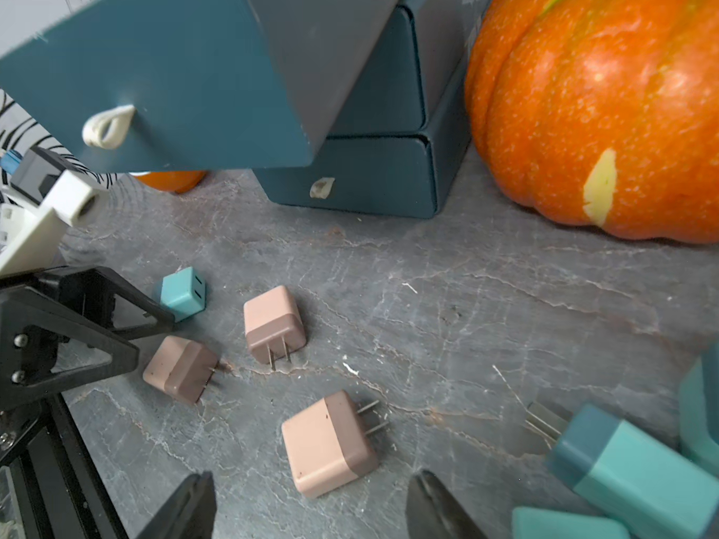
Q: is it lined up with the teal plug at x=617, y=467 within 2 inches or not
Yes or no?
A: no
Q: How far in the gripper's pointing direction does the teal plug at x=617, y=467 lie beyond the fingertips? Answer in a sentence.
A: Measured along the approach axis, the fingertips are short of the teal plug at x=617, y=467 by 3.1 centimeters.
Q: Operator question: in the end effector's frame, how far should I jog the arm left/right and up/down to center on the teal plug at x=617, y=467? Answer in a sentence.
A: The sideways and vertical offset from the gripper's axis to the teal plug at x=617, y=467 is 11.8 centimeters right and 3.1 centimeters down.
